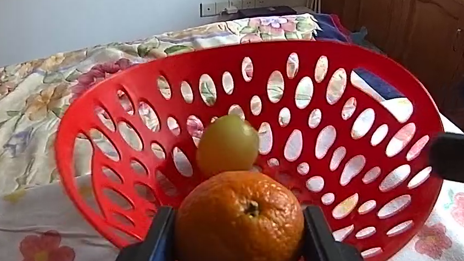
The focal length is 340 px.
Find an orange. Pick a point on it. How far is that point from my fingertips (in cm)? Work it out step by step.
Where the fingertips would meet: pixel (241, 215), depth ~ 13.1 cm
Orange: pixel (239, 221), depth ~ 9.5 cm
Ahead = object depth - fingertip depth = 9.5 - 13.1 = -3.6 cm
Right of the fingertips ~ -0.1 cm
Down from the fingertips ~ -0.8 cm
Distance = sqrt(ahead**2 + right**2 + down**2) = sqrt((-3.6)**2 + (-0.1)**2 + (-0.8)**2) = 3.7 cm
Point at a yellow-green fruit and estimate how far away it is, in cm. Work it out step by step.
Location: (230, 142)
Edges: (197, 149), (258, 139)
Apparent span = sqrt((258 - 197)**2 + (149 - 139)**2) = 62 px
Real span ~ 5.0 cm
Depth = focal length * real span / apparent span = 340 * 5.0 / 62 = 27.4 cm
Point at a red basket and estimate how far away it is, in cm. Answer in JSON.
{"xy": [331, 142], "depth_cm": 29.2}
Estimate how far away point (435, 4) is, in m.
1.211
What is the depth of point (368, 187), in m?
0.232
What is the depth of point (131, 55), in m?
1.030
